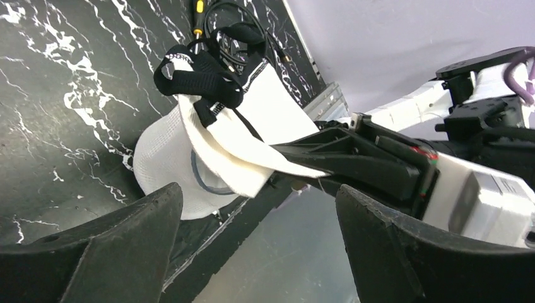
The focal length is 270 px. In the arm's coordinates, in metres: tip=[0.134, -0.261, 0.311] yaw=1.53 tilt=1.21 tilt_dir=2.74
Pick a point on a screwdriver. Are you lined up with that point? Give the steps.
Screwdriver: at (199, 14)
Where the gripper would land if lowered straight down: (109, 197)
Error right in the picture ≈ 0.104 m
Error up in the picture ≈ 0.318 m
Picture right, in the arm's axes = (cos(yaw), sin(yaw)) = (cos(1.53), sin(1.53)) = (0.041, 0.999)
Picture up, in the arm's axes = (-sin(yaw), cos(yaw)) = (-0.999, 0.041)
Move = error right × picture right + error up × picture up = 0.104 × (0.041, 0.999) + 0.318 × (-0.999, 0.041) = (-0.313, 0.117) m
New position = tip + move = (0.134, -0.261) + (-0.313, 0.117) = (-0.179, -0.144) m
Distance to move = √((-0.313)² + 0.117²) = 0.334 m
Lined up (within 0.02 m)? 0.334 ≥ 0.02, so no
